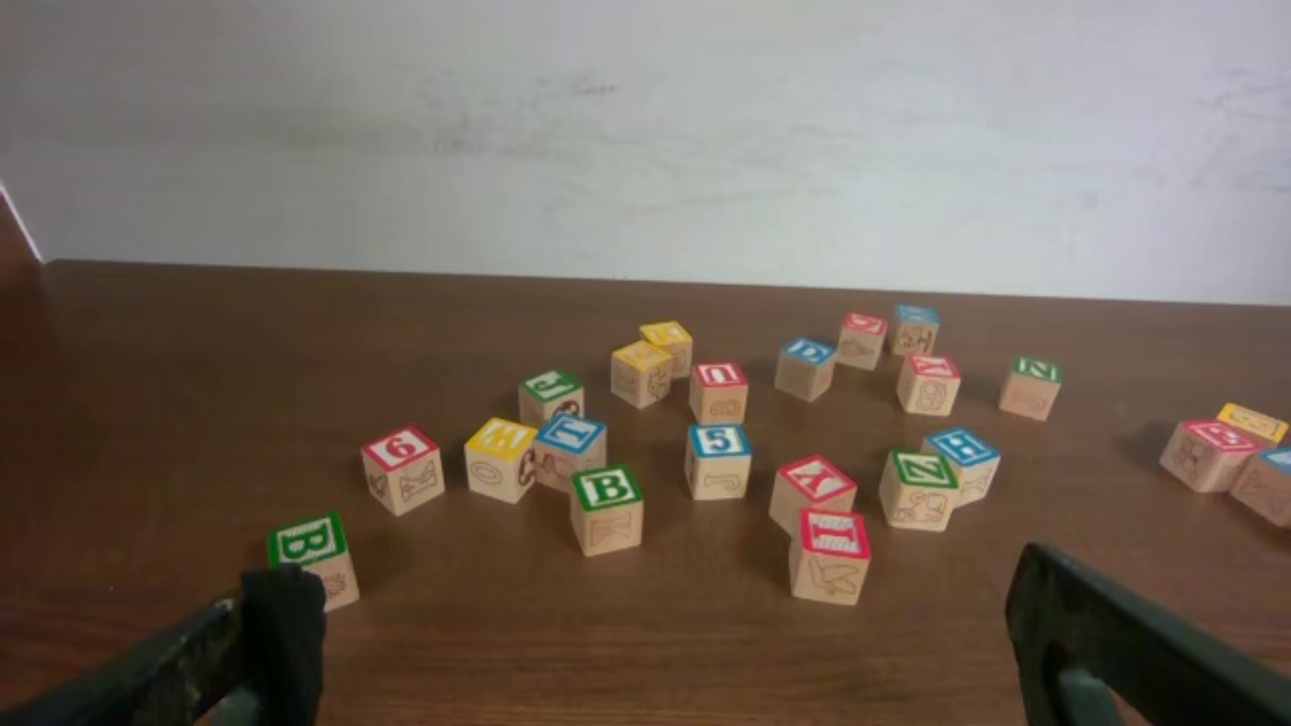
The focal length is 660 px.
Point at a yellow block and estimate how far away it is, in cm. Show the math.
Location: (505, 440)
Edges: (476, 432), (529, 446)
Span in the image = √((529 - 476)² + (446 - 432)²) = 55 px
Real span ≈ 3.2 cm
Distance from the camera = focal length · real span / span in the image = 660 · 3.2 / 55 = 38.4 cm
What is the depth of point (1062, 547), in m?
0.348
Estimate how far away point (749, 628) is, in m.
0.297
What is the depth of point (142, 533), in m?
0.330
